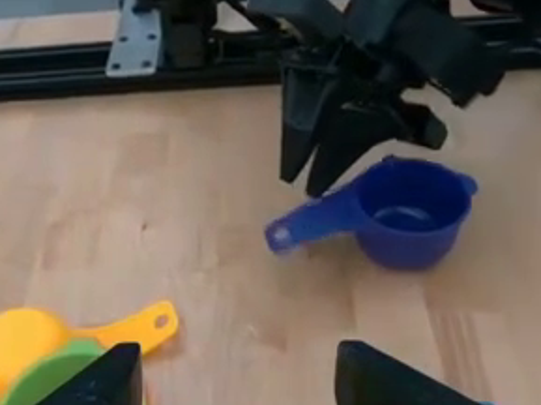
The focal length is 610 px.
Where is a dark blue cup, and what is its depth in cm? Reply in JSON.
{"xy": [401, 205], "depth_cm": 43.6}
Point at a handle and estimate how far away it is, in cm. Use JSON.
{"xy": [326, 218], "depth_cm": 40.8}
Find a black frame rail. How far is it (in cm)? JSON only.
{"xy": [51, 72], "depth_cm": 61.6}
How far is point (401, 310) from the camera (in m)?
0.40
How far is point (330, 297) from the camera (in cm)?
41.5
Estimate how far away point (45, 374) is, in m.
0.33
